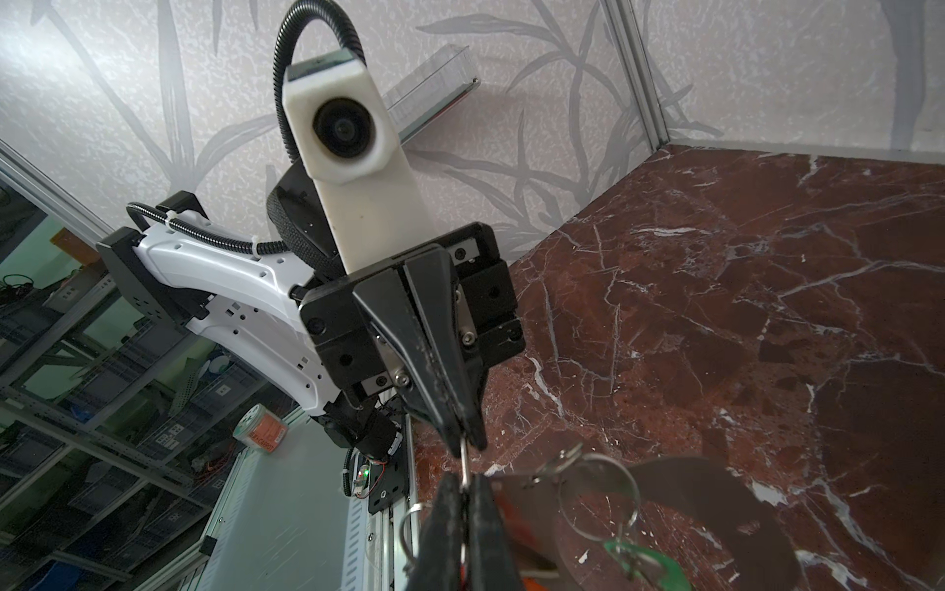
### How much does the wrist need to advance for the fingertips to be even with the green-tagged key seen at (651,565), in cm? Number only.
8.5

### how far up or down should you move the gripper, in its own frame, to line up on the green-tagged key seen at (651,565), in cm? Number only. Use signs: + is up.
-21.3

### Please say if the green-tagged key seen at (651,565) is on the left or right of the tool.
right

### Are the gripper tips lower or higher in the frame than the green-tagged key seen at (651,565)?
higher

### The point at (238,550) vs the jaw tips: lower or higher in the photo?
lower

